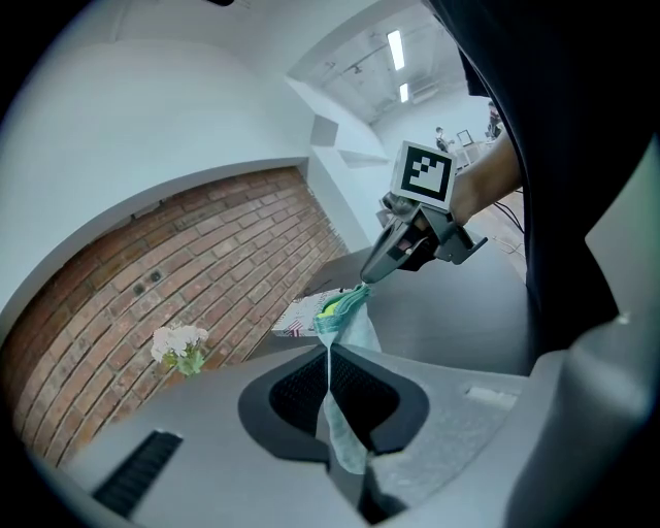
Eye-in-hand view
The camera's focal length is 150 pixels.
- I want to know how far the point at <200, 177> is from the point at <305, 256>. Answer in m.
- It's about 0.65m.
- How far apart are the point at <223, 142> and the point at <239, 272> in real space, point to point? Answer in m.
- Estimated: 0.59m.
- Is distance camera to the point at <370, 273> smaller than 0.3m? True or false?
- True.
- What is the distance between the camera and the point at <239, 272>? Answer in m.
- It's roughly 0.61m from the lens.
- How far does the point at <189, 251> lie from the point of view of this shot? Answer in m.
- The camera is 0.47m from the point at <189, 251>.
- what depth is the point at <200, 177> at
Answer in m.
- Roughly 0.46m from the viewpoint.
